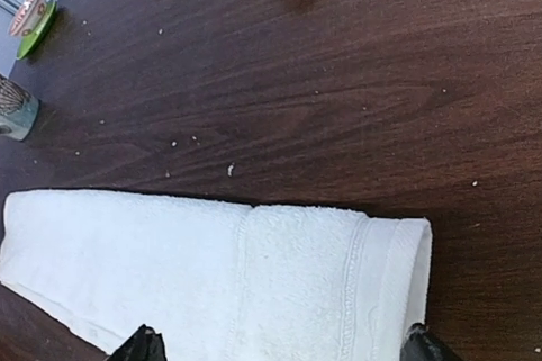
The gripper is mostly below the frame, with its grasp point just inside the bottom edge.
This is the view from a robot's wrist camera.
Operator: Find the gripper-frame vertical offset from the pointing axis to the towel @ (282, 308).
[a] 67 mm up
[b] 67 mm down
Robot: b
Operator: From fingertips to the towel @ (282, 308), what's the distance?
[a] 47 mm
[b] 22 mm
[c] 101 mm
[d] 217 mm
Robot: c
